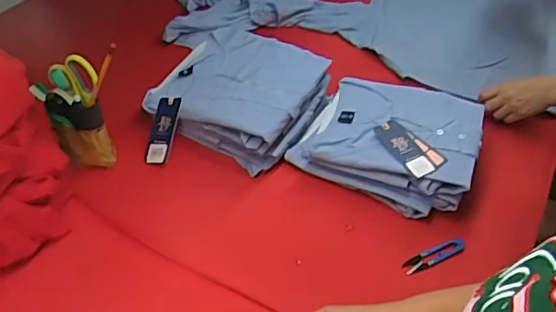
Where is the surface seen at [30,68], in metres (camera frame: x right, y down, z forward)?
(-0.666, -0.234, 1.475)

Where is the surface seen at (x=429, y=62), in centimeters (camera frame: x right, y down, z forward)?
(33.6, -20.7, 121.5)

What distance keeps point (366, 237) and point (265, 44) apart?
0.402m

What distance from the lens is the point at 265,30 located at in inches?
48.58

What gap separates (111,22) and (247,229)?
0.827 m

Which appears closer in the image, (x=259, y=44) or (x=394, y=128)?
(x=394, y=128)

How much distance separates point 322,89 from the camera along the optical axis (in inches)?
39.31

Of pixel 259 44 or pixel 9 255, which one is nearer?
pixel 9 255

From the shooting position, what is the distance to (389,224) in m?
0.857

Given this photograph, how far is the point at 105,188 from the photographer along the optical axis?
88.8 cm

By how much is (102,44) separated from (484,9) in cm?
99.3

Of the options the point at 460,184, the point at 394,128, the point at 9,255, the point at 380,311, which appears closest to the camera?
the point at 380,311

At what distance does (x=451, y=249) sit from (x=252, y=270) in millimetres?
303

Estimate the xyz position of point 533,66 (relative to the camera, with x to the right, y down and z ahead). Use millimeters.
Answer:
(573, -200, 1233)

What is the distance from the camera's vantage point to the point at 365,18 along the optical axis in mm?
1311

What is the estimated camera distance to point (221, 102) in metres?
0.925

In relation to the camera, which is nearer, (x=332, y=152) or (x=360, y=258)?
(x=360, y=258)

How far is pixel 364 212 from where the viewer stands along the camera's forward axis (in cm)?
86.8

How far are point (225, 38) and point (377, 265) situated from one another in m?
0.528

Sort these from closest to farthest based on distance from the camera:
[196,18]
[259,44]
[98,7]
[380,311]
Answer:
[380,311]
[259,44]
[196,18]
[98,7]

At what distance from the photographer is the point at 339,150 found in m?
0.900

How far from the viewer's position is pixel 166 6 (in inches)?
54.37

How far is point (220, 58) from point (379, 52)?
397mm
